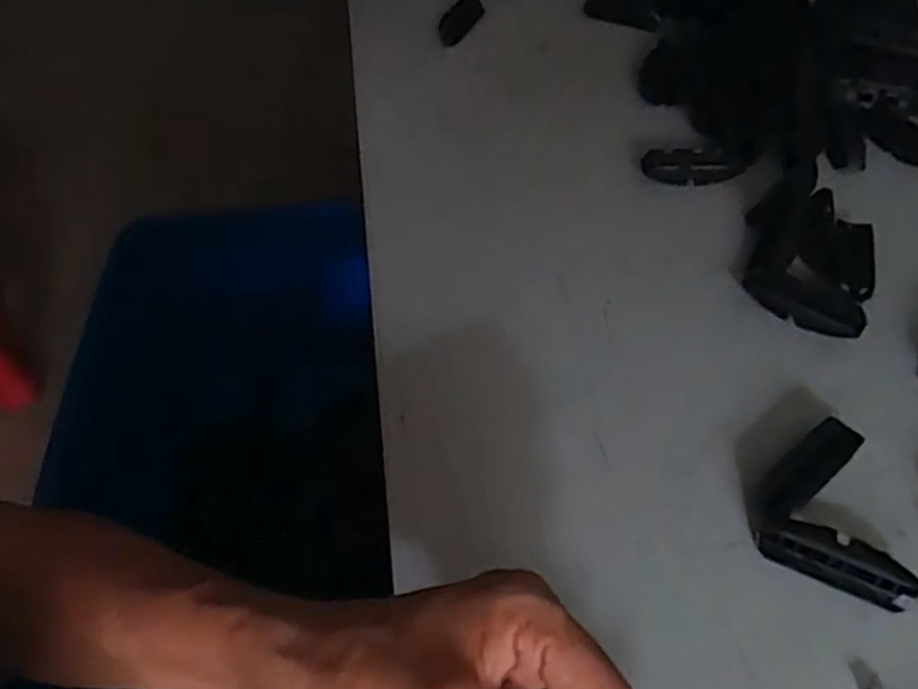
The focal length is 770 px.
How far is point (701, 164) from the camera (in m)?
0.54
